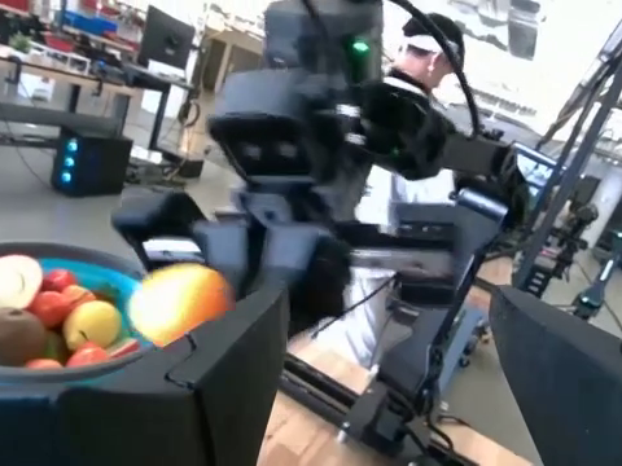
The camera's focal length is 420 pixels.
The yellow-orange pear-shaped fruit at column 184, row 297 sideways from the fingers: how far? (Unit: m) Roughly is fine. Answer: left 0.07
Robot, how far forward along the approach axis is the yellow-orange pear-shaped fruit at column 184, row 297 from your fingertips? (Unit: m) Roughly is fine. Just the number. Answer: 0.03
